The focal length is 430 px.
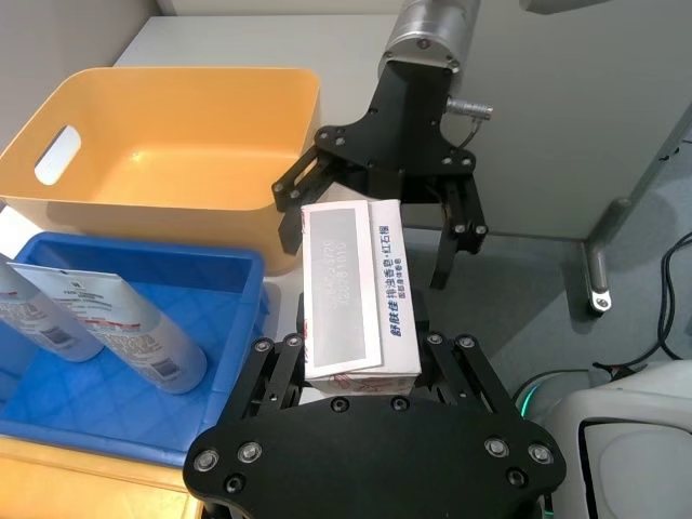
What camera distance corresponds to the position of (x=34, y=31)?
1.880 ft

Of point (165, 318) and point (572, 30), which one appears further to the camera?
point (572, 30)

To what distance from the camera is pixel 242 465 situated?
0.338 ft

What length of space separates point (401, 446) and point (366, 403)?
0.70 inches

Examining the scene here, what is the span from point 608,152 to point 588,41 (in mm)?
306

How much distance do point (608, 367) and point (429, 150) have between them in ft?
3.54

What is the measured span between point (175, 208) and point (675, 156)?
1.98m

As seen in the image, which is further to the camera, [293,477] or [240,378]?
[240,378]

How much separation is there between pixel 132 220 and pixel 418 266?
1100 mm

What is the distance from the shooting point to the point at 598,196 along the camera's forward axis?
111.8cm

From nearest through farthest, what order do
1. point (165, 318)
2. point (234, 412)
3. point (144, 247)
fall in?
1. point (234, 412)
2. point (165, 318)
3. point (144, 247)

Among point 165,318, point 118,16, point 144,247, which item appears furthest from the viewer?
point 118,16

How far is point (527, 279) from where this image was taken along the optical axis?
1.35m

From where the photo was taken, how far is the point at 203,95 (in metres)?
0.44

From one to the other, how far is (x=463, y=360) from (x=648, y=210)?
5.668 ft

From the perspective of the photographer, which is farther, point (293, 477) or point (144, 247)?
point (144, 247)

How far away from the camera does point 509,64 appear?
85.3 cm

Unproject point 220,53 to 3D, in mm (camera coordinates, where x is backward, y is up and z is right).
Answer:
(-729, 357, -217)

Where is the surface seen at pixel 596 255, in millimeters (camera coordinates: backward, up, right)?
(-1258, 13, 747)

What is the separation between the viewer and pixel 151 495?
0.33m

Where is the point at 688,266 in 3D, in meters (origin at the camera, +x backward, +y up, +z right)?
(-1.351, -0.021, 1.100)

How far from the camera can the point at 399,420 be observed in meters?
0.11

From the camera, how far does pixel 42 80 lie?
23.69 inches
